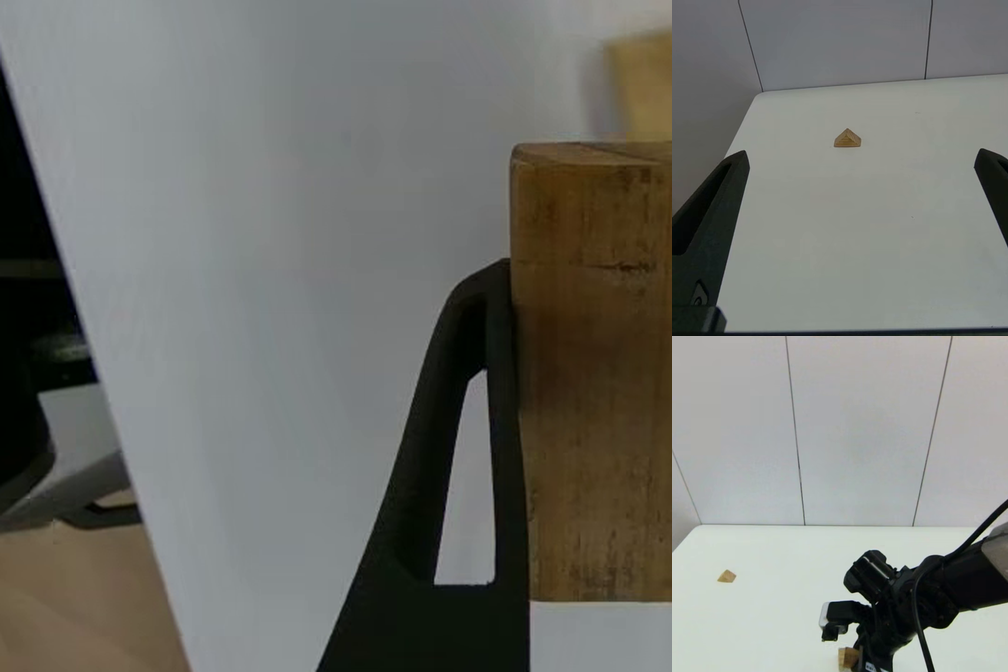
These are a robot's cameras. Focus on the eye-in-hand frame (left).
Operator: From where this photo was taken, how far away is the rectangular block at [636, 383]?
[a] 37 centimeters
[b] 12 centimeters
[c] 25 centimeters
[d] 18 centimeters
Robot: b
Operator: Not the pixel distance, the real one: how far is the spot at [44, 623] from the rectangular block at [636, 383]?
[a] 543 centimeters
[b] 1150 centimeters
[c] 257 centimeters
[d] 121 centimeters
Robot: d
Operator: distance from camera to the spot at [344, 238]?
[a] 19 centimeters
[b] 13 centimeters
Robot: a
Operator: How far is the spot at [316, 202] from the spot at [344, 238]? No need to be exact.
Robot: 1 centimeter
